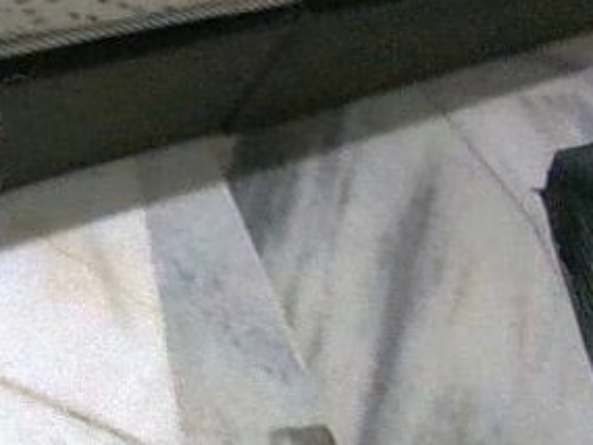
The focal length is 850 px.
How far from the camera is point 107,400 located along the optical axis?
0.649 m

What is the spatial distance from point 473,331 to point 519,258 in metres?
0.101

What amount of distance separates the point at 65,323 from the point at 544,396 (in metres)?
0.439

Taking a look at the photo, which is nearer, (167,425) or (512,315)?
(167,425)

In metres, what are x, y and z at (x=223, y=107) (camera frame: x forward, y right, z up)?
(0.716, -0.063, 0.098)

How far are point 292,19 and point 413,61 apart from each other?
252mm

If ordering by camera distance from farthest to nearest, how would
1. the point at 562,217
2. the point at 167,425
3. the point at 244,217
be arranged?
the point at 244,217, the point at 167,425, the point at 562,217

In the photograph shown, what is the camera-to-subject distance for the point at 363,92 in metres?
0.849

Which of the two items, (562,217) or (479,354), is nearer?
(562,217)

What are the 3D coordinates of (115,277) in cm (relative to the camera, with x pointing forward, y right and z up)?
(69.1, -14.8, -4.4)

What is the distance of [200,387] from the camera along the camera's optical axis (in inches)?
27.05

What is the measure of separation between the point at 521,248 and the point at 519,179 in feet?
0.252

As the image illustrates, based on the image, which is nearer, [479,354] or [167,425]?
[167,425]

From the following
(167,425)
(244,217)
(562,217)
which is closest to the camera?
(562,217)

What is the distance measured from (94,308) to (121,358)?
1.75 inches

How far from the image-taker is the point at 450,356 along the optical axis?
2.616 ft

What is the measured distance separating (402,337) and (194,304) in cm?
19.4

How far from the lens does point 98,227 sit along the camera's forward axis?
27.61 inches

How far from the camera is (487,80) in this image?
0.944 m

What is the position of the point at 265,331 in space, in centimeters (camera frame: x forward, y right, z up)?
(73.1, -2.8, -9.0)

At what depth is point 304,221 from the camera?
789 millimetres

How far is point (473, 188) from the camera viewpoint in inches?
34.72

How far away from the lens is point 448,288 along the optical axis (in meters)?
0.827
